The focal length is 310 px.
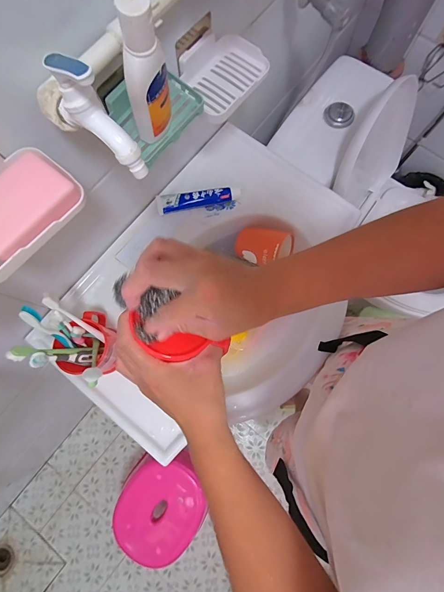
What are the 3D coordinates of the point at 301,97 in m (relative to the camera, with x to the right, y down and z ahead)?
(0.193, -0.482, 0.761)

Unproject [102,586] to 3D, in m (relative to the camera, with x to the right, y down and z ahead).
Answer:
(-0.447, 1.084, 1.169)

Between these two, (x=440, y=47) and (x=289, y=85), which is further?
(x=440, y=47)

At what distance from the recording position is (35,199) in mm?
303

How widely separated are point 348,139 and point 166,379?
28.20 inches

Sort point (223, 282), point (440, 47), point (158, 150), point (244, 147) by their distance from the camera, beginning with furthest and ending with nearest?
point (440, 47) → point (244, 147) → point (158, 150) → point (223, 282)

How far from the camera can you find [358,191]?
104.4 centimetres

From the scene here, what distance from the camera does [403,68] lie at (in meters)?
0.912

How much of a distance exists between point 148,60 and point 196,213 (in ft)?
1.148

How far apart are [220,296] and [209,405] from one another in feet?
0.381

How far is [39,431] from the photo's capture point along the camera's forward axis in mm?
1242

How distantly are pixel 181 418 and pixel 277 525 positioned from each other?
0.122 m

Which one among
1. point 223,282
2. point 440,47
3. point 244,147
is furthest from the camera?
point 440,47

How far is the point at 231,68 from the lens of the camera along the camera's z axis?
0.500m

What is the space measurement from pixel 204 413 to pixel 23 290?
15.35 inches

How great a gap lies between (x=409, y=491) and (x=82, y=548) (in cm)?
145.2

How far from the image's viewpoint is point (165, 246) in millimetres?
252

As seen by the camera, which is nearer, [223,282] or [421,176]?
[223,282]

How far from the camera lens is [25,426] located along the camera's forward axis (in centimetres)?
121.7

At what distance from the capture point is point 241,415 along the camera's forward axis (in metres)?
0.553

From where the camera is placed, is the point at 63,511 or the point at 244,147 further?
the point at 63,511

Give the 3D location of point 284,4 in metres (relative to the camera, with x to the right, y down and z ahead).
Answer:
(0.122, -0.573, 0.615)

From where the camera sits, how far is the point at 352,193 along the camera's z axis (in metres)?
1.048
